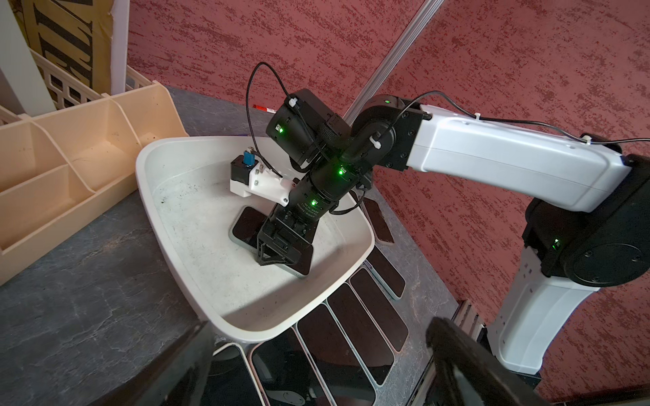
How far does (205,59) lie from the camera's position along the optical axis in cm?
51.6

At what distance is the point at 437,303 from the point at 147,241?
646 millimetres

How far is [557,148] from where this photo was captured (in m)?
0.211

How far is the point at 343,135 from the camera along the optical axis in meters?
0.269

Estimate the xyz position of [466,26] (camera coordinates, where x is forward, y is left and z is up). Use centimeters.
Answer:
(66.6, -42.0, 48.0)

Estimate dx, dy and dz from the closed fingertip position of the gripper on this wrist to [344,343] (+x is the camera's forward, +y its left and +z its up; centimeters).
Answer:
(26.2, -3.5, -15.8)

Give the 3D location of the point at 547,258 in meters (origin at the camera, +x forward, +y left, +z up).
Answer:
(0.261, -0.258, -0.061)

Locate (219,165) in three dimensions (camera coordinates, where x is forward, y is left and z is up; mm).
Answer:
(394, 178, 57)

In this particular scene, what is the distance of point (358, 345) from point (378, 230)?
0.311m

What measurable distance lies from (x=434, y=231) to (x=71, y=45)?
86.7cm

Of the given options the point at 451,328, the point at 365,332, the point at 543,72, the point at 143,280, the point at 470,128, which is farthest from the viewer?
the point at 543,72

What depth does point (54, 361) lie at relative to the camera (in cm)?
19.5

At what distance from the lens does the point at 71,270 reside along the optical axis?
0.235 metres

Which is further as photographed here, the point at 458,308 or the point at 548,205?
the point at 458,308

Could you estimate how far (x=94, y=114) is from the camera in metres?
0.262

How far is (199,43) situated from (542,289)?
70.3 cm

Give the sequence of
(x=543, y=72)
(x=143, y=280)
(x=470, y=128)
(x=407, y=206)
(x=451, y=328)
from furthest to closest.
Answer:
(x=407, y=206) → (x=543, y=72) → (x=143, y=280) → (x=470, y=128) → (x=451, y=328)

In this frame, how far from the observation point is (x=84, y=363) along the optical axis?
0.668ft

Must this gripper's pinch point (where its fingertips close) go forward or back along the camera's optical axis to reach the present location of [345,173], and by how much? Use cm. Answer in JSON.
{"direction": "forward", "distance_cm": 17.5}

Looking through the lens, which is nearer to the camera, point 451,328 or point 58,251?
point 451,328

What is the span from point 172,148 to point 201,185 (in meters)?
0.084

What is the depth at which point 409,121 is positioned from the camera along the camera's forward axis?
0.227 metres

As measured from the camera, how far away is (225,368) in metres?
0.252

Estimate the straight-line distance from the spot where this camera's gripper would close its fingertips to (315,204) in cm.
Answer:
21.5

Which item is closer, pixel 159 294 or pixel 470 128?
pixel 470 128

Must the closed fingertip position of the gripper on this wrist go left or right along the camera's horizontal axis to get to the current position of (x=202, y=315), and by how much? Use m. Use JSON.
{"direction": "left", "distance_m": 0.114}

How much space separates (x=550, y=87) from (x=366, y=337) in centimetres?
70.4
